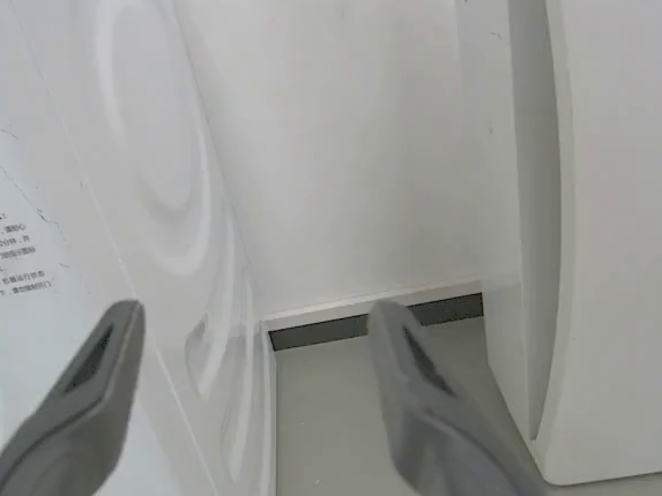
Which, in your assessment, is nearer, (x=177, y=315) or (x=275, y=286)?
(x=177, y=315)

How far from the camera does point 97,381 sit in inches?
3.28

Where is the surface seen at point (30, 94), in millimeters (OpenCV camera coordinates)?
(-147, -77, 264)

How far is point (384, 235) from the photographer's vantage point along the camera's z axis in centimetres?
86.2

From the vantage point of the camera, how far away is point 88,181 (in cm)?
31.2

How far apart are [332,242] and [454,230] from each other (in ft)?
0.58

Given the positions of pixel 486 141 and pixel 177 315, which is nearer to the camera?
pixel 177 315

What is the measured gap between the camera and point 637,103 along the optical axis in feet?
1.38

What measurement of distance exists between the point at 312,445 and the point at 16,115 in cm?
62.0

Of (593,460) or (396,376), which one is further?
(593,460)

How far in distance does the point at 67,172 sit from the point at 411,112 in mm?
566

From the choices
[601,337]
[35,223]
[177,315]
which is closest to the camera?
[35,223]

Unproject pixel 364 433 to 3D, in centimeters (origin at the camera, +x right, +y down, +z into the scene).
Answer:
(4.4, 24.9, 76.1)

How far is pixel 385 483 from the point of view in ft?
2.24

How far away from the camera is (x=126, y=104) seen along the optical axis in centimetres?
41.5

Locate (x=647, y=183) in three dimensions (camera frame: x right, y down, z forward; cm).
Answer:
(22.6, -4.5, 44.8)

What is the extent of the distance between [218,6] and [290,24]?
9.2 cm

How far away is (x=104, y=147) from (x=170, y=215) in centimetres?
12.6

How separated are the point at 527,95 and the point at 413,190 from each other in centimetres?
37.4

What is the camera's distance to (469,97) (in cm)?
58.1

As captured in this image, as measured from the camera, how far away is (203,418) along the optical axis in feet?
1.45

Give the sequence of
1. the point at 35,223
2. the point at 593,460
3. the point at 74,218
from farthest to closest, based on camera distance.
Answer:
the point at 593,460 → the point at 74,218 → the point at 35,223

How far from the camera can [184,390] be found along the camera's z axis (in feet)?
1.33
